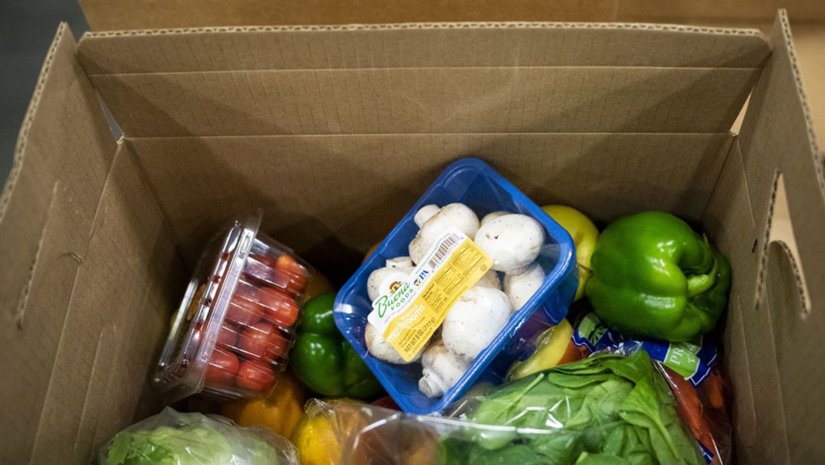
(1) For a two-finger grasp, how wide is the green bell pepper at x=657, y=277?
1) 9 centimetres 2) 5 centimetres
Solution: 1
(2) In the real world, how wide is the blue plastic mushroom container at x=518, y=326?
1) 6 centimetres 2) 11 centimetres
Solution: 2
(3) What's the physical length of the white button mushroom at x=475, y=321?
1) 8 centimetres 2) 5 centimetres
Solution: 2
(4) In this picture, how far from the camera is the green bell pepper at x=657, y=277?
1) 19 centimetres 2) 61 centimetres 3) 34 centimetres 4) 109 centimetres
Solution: 2
